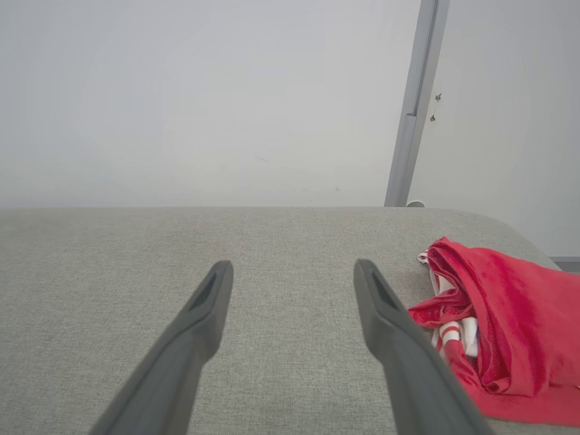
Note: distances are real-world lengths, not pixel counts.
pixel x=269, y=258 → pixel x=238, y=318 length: 8.5 centimeters
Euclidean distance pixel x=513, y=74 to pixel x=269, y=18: 50.6 centimeters
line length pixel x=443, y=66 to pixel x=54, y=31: 70.0 centimeters
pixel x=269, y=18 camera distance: 48.0 centimeters
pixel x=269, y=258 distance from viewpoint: 32.4 centimeters
